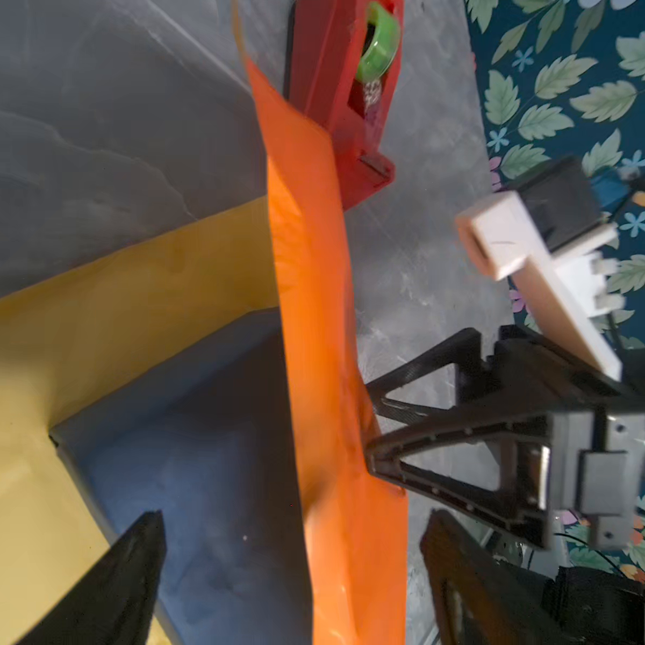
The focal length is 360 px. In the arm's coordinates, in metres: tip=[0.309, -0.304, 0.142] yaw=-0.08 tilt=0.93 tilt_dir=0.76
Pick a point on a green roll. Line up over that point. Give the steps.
Green roll: at (379, 44)
Where the gripper would land: (195, 493)
Error right in the picture ≈ 0.112 m
Error up in the picture ≈ 0.249 m
Picture right, in the arm's axes = (cos(yaw), sin(yaw)) = (cos(-0.08), sin(-0.08)) = (0.997, -0.080)
Picture up, in the arm's axes = (-sin(yaw), cos(yaw)) = (0.080, 0.997)
Move = error right * picture right + error up * picture up = 0.112 * (0.997, -0.080) + 0.249 * (0.080, 0.997) = (0.132, 0.239) m
Target = tip + move = (0.309, -0.304) + (0.132, 0.239) = (0.441, -0.065) m
Distance to move = sqrt(0.132^2 + 0.239^2) = 0.273 m
Lined up to begin with (within 0.02 m)? 0.273 >= 0.02, so no
